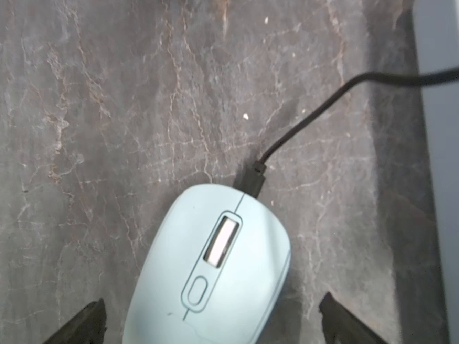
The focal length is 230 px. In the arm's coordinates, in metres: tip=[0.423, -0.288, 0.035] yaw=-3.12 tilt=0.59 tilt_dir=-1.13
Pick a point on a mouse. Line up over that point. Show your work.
Mouse: at (207, 271)
Going straight down, the gripper lands at: (212, 310)
Gap right in the image ~ -0.001 m
Gap up in the image ~ 0.016 m
Image right, in the arm's axes = (cos(yaw), sin(yaw)) = (cos(-3.12), sin(-3.12)) = (-1.000, -0.022)
Image up, in the arm's axes = (-sin(yaw), cos(yaw)) = (0.022, -1.000)
Move = gap right * image right + gap up * image up = -0.001 * (-1.000, -0.022) + 0.016 * (0.022, -1.000) = (0.001, -0.016) m
Target = tip + move = (0.423, -0.288) + (0.001, -0.016) = (0.424, -0.304) m
Length of the move = sqrt(0.001**2 + (-0.016)**2) = 0.016 m
Lined up already (within 0.02 m)? 0.016 < 0.02, so yes
